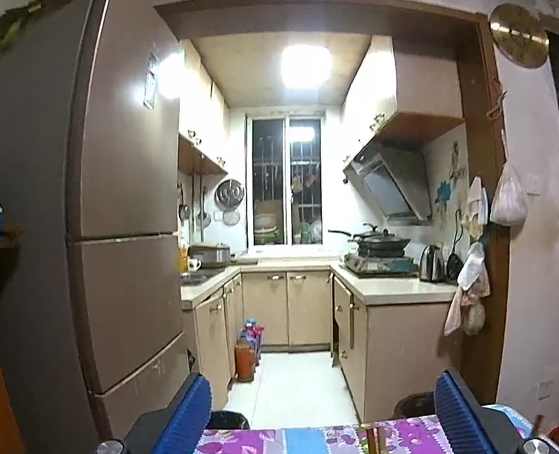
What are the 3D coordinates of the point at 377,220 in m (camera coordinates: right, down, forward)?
(0.896, -0.067, 3.289)

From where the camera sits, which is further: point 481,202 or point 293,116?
point 293,116

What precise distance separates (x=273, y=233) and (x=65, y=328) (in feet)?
9.846

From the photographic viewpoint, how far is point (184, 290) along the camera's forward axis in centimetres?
197.6

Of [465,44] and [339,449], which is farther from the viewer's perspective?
[465,44]

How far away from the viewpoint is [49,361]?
0.713m

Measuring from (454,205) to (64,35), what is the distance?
1.898 meters

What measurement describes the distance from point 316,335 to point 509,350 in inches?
77.47

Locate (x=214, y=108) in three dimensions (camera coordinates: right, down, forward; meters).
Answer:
(-0.545, -0.979, 2.864)

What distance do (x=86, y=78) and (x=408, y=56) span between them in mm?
1487

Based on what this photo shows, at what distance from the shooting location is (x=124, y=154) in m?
0.878

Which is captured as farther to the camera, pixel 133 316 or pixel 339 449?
pixel 133 316

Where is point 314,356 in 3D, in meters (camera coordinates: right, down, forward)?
(0.291, 1.110, 2.995)

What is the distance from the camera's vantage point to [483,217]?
4.480 ft

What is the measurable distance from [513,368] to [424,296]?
0.553m

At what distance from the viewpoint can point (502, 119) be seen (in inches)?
51.63

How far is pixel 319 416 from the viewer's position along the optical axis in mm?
1945

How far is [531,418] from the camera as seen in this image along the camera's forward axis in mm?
1297

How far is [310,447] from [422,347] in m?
1.242

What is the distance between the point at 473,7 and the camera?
1.324 metres

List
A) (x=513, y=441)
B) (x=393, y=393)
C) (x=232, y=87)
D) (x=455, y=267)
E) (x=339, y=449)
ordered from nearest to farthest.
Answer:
(x=513, y=441), (x=339, y=449), (x=393, y=393), (x=455, y=267), (x=232, y=87)

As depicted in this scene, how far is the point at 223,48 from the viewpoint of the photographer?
7.491ft

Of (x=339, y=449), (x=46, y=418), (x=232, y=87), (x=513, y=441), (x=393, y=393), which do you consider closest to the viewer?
(x=513, y=441)
